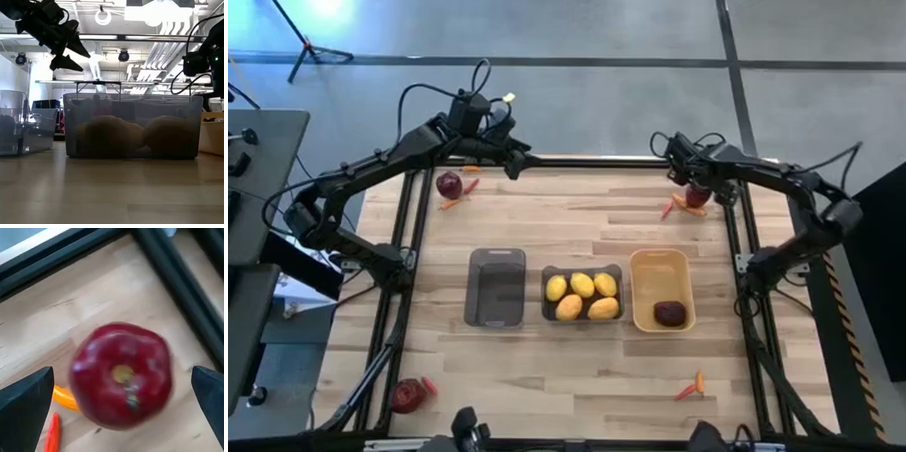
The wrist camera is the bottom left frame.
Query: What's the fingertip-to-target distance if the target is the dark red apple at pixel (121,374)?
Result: 3mm
